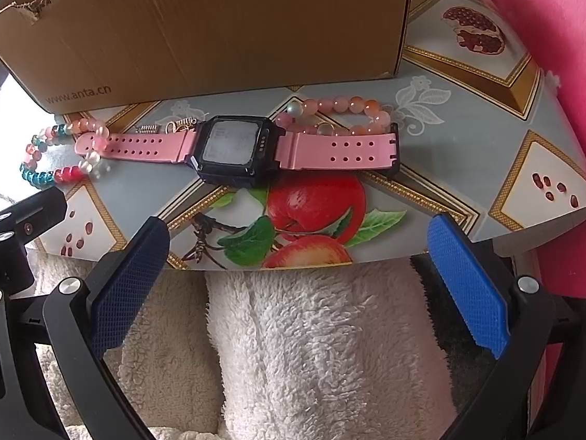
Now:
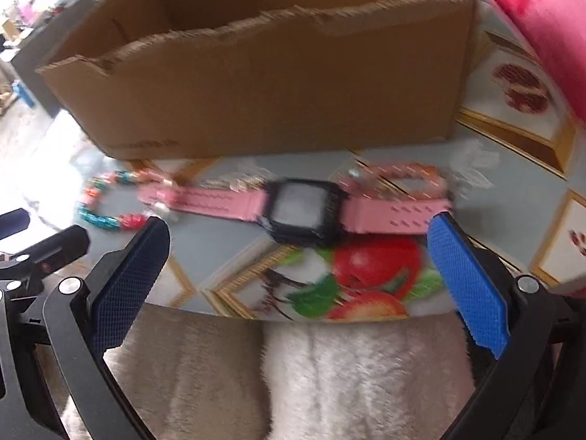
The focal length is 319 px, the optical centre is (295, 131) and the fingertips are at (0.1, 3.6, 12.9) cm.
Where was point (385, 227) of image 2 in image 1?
[324, 163]
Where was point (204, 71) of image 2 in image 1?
[130, 4]
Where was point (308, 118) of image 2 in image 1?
[239, 50]
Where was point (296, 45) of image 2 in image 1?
out of view
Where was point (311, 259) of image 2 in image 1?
[244, 201]
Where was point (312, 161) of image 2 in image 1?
[247, 99]
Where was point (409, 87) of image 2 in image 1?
[346, 14]
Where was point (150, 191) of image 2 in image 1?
[85, 142]
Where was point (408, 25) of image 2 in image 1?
out of view
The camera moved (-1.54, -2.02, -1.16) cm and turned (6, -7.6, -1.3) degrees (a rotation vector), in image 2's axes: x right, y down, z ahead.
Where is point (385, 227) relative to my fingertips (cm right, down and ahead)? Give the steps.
In image 1: (324, 163)
Lens distortion: too large to triangulate
Estimated depth ~ 16.9 cm
Right of the camera ~ 5.1 cm
Down from the camera ~ 5.4 cm
Offset = (right, down, depth) - fingertips = (5.1, 5.4, 16.9) - (0.1, 3.6, 12.9) = (5.0, 1.8, 4.0) cm
Between the fingers? no
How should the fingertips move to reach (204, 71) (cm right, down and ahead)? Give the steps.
In image 1: (130, 4)
Lens distortion: too large to triangulate
Estimated depth ~ 17.5 cm
Right of the camera ~ -5.2 cm
Down from the camera ~ -3.4 cm
Offset = (right, down, depth) - fingertips = (-5.2, -3.4, 17.5) - (0.1, 3.6, 12.9) = (-5.3, -7.0, 4.6) cm
Between the fingers? no
